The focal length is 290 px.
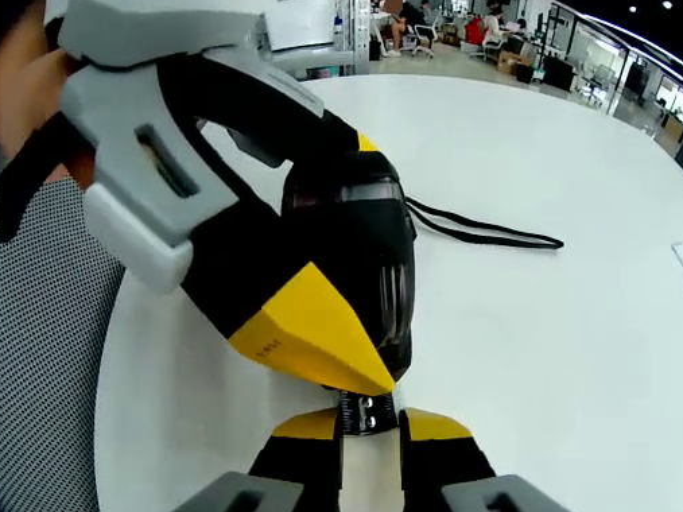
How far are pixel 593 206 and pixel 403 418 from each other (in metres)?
0.278

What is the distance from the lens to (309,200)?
0.297 ft

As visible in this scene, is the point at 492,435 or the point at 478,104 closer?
the point at 492,435

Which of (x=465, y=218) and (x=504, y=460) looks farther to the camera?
(x=465, y=218)

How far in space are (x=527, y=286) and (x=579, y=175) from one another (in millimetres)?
209

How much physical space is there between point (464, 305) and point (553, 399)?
0.077 m

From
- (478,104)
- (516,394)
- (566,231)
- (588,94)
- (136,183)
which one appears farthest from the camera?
(588,94)

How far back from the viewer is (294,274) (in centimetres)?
6.4

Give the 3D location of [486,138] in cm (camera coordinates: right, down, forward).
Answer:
(16.1, -13.9, 27.6)

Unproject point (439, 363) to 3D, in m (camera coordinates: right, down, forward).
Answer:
(0.049, 0.054, 0.131)

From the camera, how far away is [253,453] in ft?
0.357

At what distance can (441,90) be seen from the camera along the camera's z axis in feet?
1.251

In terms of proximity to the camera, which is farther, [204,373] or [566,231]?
[566,231]

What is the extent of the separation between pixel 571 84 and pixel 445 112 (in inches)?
190.41

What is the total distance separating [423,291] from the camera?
158mm

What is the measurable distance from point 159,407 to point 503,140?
395 mm

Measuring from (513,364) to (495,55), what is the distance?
4.604 metres

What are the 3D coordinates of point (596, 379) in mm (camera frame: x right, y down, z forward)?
(150, 72, 106)

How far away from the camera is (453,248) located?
0.177 m

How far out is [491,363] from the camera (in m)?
0.127

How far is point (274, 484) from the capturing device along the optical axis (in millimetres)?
52

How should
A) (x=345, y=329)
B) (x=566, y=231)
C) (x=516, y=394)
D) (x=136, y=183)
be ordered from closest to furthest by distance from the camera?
(x=136, y=183)
(x=345, y=329)
(x=516, y=394)
(x=566, y=231)

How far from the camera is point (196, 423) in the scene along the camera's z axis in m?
0.118
